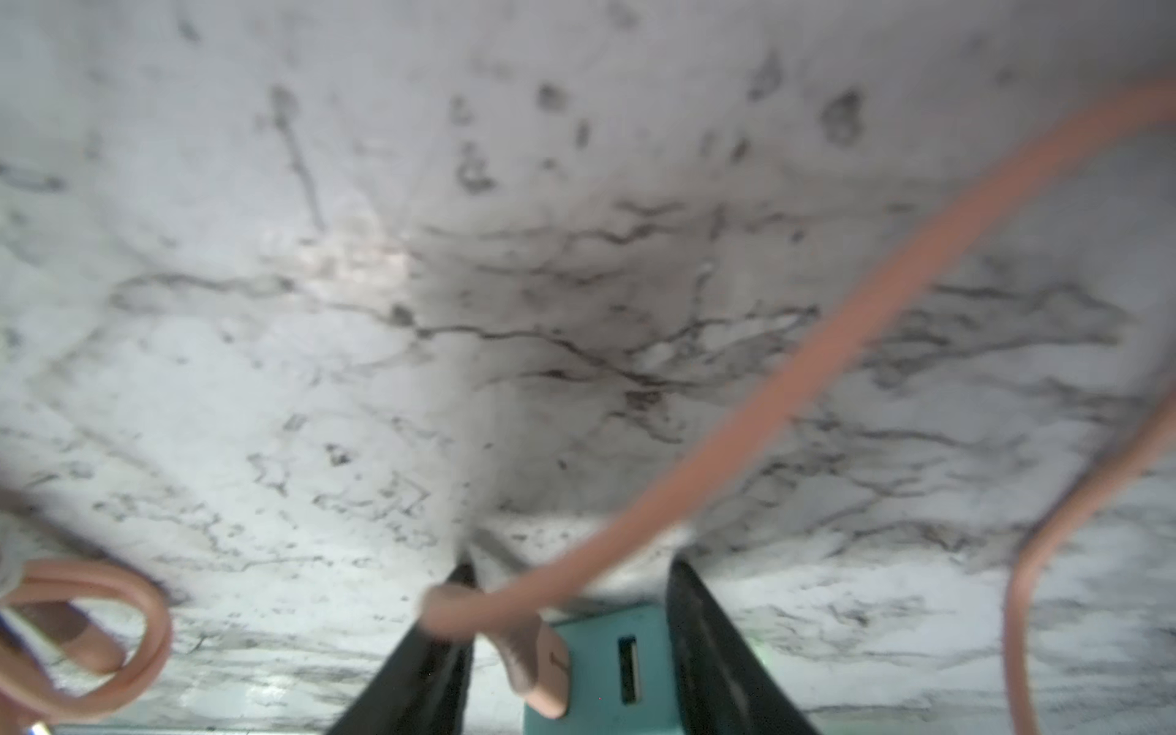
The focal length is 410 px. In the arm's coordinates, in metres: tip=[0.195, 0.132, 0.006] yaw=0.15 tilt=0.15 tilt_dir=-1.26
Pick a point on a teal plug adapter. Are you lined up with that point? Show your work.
Teal plug adapter: pixel (610, 662)
Spot straight below the gripper: (575, 583)
Offset right in the image ≈ 0.008 m
Offset up in the image ≈ -0.014 m
Image right, in the arm's axes = (cos(yaw), sin(yaw)) = (cos(0.15), sin(0.15)) = (0.989, 0.149)
Image up, in the arm's axes = (-sin(yaw), cos(yaw)) = (-0.149, 0.989)
Move = offset right × image right + offset up × image up = 0.008 × (0.989, 0.149) + (-0.014) × (-0.149, 0.989) = (0.010, -0.013) m
Goal = tip + move = (0.195, 0.132) + (0.010, -0.013) = (0.205, 0.119) m
Length of the move = √(0.010² + (-0.013)²) = 0.016 m
Lined up (within 0.02 m)? 0.016 < 0.02, so yes
